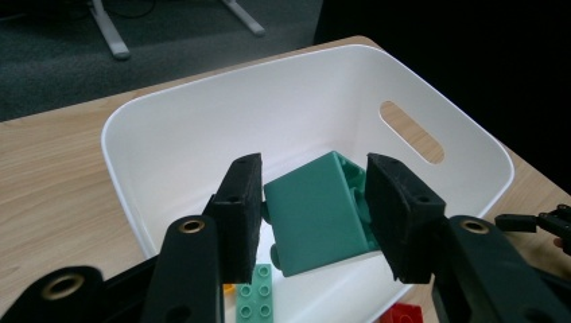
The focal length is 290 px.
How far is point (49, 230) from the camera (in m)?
0.266
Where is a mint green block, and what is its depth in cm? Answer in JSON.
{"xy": [255, 299], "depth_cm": 24.4}
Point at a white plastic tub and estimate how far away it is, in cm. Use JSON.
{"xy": [288, 109], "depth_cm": 29.3}
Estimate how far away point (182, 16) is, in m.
1.700
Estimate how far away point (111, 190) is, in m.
0.300
